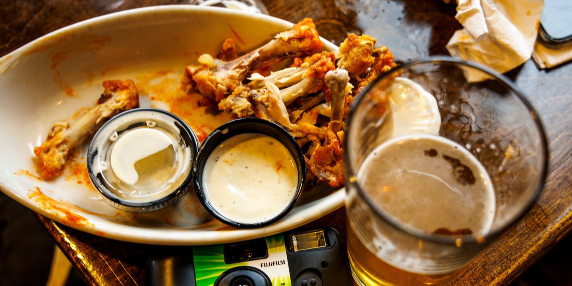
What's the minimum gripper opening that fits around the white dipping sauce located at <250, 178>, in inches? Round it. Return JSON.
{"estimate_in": 2}

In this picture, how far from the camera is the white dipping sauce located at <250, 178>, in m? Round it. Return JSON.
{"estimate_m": 0.33}

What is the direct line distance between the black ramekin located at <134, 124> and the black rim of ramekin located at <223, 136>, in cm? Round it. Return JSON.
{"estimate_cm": 6}

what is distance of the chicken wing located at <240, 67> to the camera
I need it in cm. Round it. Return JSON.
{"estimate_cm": 36}

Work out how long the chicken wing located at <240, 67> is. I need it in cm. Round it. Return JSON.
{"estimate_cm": 9}

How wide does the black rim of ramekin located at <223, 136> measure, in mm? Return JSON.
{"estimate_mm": 63}

